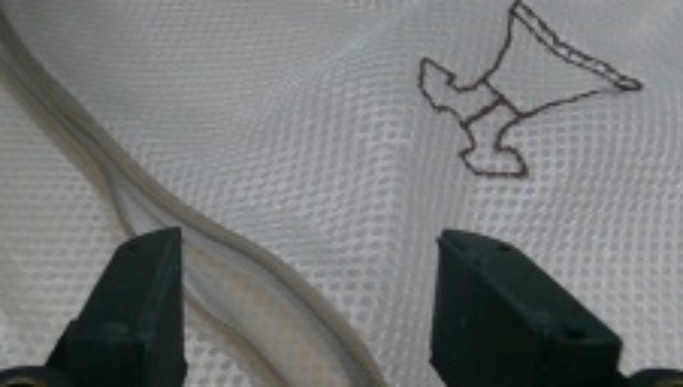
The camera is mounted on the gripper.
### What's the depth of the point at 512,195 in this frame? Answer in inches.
8.0 inches.

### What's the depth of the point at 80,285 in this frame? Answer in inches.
6.7 inches.

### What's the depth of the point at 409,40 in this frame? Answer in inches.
8.6 inches.

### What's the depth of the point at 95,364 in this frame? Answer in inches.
2.7 inches.

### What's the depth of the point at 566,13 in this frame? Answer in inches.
10.2 inches.

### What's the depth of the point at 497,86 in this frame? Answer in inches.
8.7 inches.

